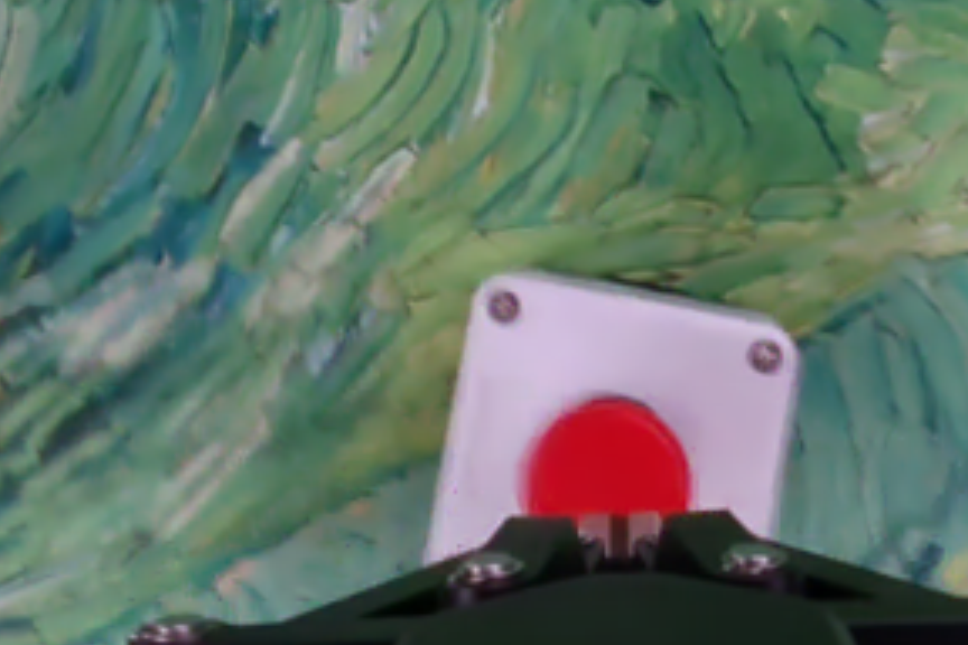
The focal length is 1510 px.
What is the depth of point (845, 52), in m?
0.399
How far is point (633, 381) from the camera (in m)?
0.329
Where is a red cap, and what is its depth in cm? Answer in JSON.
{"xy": [606, 465], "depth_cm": 30.4}
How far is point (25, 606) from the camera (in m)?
0.402
